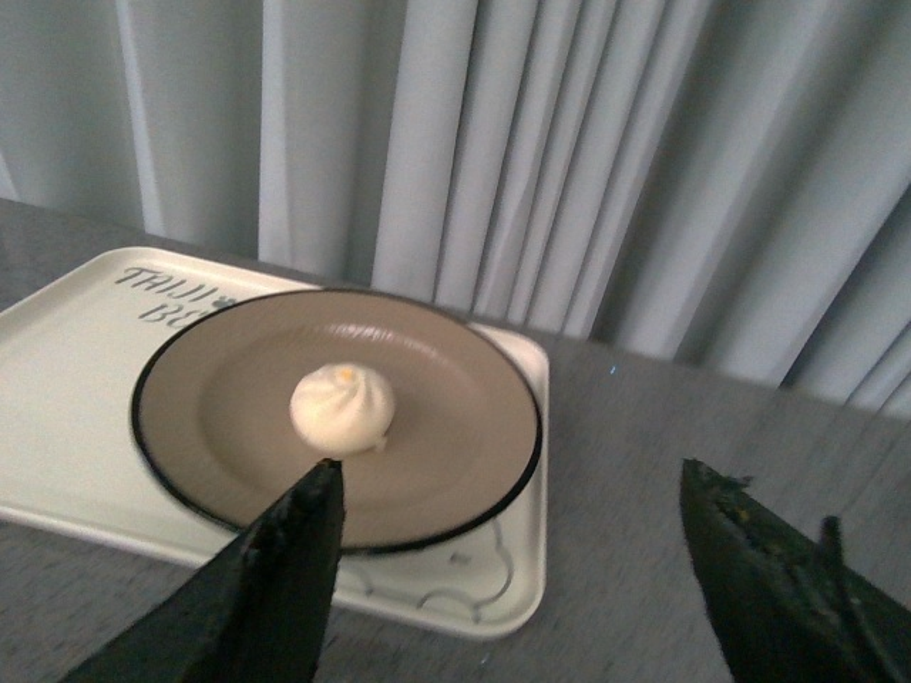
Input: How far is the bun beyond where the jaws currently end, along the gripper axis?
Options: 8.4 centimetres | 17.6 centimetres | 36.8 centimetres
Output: 17.6 centimetres
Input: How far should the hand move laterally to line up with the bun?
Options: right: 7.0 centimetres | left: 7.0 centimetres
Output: left: 7.0 centimetres
